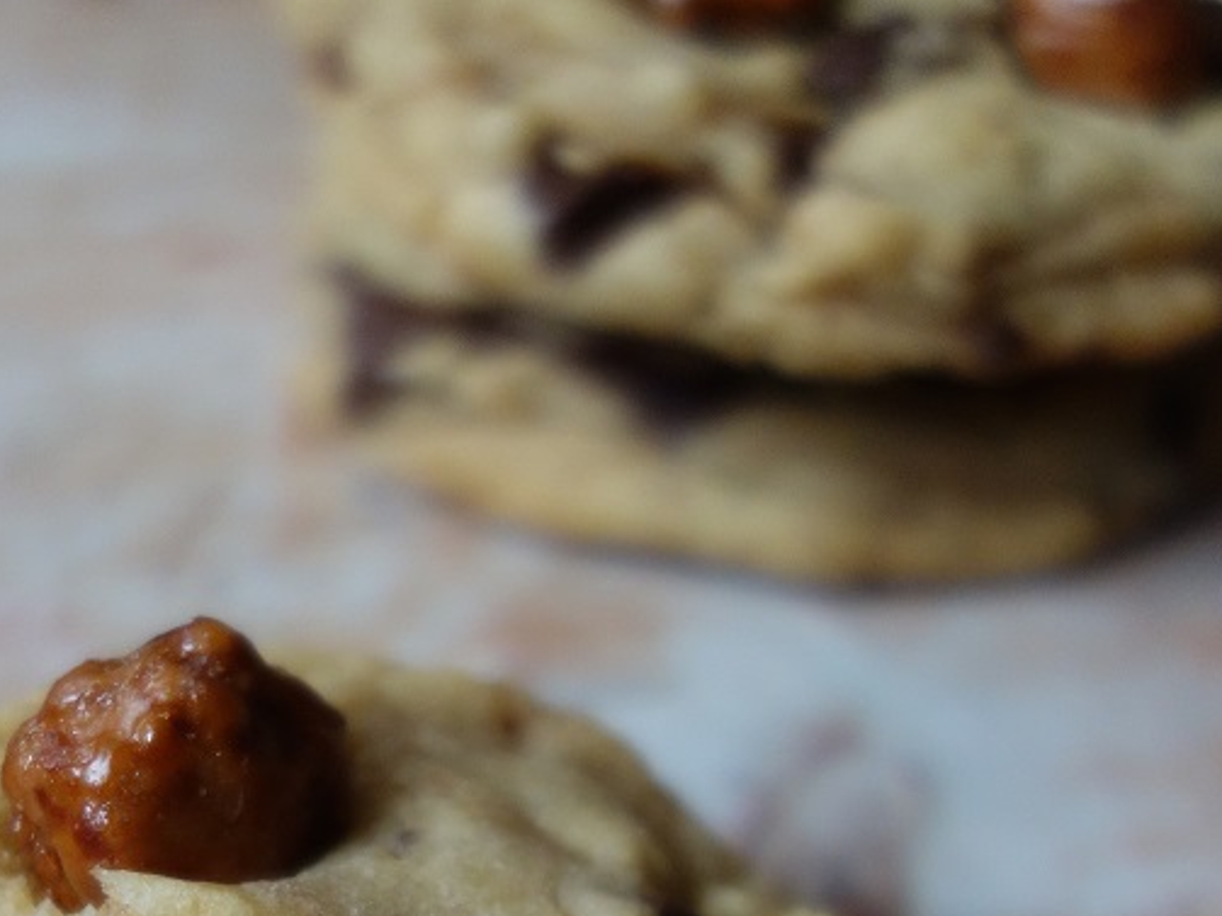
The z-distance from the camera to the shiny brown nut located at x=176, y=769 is 189 millimetres.
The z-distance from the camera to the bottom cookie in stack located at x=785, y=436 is 261 millimetres.
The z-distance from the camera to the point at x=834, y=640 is 263 millimetres.
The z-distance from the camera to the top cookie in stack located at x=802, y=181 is 247 millimetres.
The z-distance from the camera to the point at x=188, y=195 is 294 millimetres.
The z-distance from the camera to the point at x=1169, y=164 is 251 millimetres.
